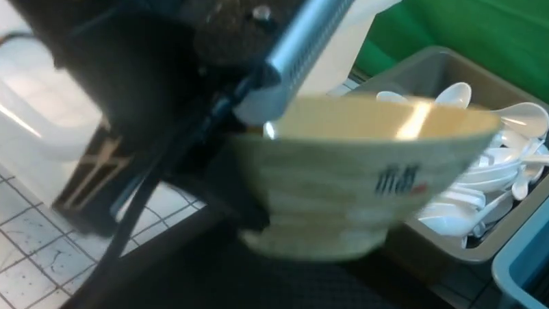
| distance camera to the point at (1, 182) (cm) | 65.5 |
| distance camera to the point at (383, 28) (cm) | 85.0 |
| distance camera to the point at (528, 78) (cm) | 73.8 |
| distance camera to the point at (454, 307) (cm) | 59.8 |
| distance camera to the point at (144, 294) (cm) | 56.4 |
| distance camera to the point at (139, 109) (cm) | 24.7 |
